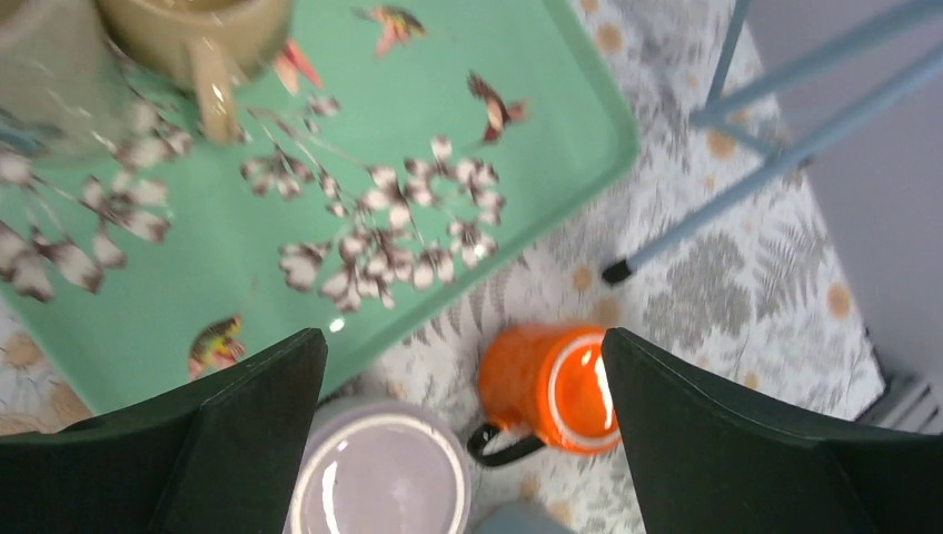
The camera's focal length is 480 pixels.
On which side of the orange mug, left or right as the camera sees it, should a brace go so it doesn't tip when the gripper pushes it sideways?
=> right
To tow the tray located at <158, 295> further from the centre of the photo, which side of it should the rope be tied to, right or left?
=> left
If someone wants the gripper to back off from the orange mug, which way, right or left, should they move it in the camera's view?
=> left
